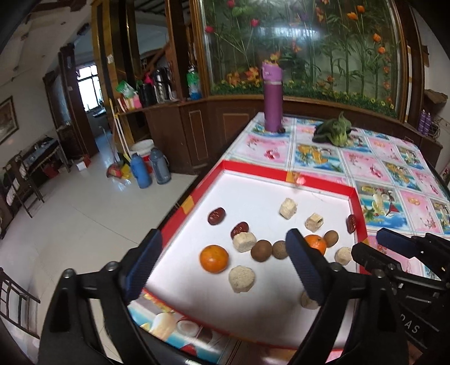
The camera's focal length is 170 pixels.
**Question:** Which is nearer to the camera, would you say: the red-rimmed white tray or the brown ball at 261,251?
**Answer:** the red-rimmed white tray

